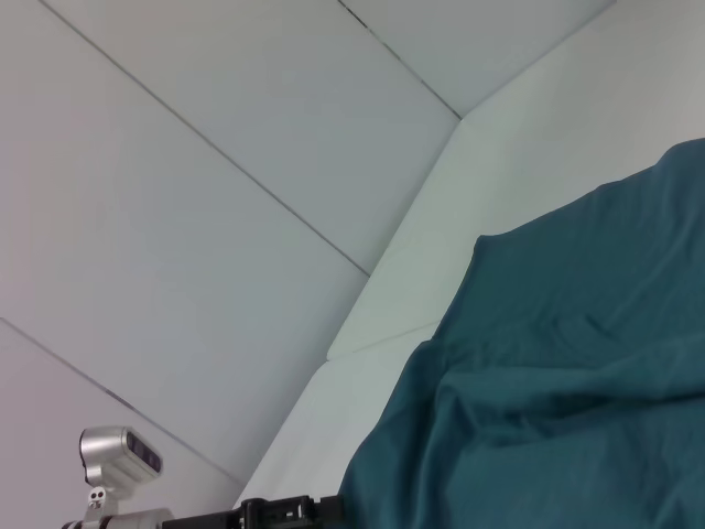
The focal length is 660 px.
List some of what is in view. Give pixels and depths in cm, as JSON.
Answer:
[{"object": "shirt", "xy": [574, 407], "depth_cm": 46.3}]

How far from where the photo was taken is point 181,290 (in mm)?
1006

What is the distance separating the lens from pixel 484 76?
4.073ft

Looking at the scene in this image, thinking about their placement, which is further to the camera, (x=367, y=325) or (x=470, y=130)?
(x=470, y=130)

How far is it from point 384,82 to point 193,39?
36.0cm

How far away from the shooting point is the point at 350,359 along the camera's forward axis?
936 millimetres

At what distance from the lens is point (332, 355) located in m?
1.027

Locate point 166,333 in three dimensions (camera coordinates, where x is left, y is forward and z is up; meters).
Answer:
(0.283, 0.984, -0.096)

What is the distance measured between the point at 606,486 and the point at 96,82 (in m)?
0.919

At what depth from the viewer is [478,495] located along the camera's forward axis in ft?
1.561

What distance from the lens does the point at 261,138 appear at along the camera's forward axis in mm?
1121

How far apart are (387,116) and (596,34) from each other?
39.3cm

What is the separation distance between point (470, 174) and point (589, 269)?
0.509m

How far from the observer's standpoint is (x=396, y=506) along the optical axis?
1.736ft

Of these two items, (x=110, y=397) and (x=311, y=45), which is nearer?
(x=110, y=397)

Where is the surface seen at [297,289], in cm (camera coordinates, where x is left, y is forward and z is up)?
(10.1, 109.5, -3.5)

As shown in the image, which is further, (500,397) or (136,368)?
(136,368)

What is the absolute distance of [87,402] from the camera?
0.916 meters
